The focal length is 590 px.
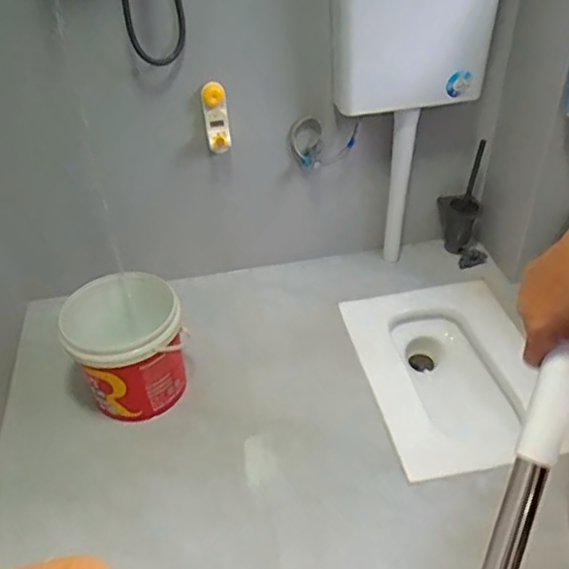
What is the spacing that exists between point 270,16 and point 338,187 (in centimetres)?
58.0

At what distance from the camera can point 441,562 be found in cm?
110.9

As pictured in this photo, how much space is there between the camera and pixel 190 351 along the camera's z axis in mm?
1532

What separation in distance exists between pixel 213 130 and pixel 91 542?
1.007m

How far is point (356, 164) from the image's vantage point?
62.56 inches

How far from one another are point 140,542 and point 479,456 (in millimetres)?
921

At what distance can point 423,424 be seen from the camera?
1.661 m

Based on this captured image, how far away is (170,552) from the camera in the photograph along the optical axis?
50.30 inches

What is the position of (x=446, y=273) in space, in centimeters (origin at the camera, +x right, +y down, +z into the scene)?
(51.1, -3.5, 186.9)

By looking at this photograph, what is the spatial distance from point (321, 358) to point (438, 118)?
73.1 centimetres

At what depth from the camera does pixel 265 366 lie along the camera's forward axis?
1617 mm

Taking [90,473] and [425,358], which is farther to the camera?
[425,358]

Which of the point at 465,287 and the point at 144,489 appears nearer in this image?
the point at 144,489

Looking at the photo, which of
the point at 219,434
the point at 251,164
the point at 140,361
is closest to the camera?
the point at 140,361

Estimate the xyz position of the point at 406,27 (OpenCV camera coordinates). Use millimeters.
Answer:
(279, -589, 1356)

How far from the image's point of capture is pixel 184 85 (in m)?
1.458

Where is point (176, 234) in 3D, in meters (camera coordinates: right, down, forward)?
(-0.297, -0.137, 1.625)

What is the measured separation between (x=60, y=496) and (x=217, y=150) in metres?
0.929

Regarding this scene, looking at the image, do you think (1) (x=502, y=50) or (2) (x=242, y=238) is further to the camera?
(2) (x=242, y=238)

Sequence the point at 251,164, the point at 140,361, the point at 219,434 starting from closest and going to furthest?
1. the point at 140,361
2. the point at 219,434
3. the point at 251,164

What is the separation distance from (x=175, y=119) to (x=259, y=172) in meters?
0.350

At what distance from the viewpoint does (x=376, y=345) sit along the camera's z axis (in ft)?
5.661

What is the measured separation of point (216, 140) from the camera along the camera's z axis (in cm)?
152.9
